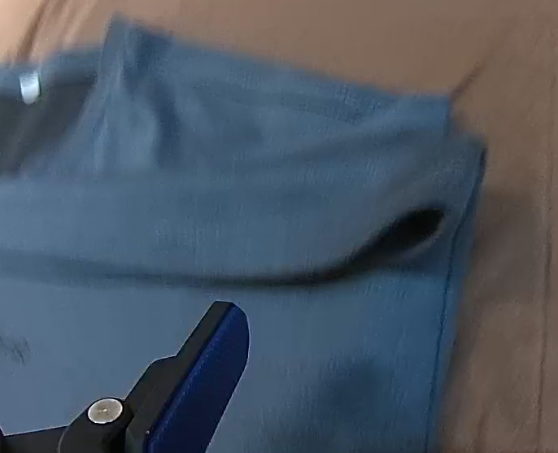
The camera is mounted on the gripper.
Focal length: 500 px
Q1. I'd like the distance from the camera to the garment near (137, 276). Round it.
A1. Looks like 22 centimeters.

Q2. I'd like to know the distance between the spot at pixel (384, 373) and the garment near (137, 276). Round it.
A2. Around 11 centimeters, point to point.

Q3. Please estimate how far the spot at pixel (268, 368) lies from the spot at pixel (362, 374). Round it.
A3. Approximately 3 centimeters.

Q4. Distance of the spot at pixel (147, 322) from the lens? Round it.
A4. Around 21 centimeters.

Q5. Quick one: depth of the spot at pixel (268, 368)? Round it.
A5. Close to 19 centimeters.

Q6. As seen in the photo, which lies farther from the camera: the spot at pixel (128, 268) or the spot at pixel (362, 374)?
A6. The spot at pixel (128, 268), I'd say.

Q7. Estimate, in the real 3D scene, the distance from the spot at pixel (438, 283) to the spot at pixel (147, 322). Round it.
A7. Close to 12 centimeters.

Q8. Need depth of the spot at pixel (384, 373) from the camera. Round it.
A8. It's about 18 centimeters away.

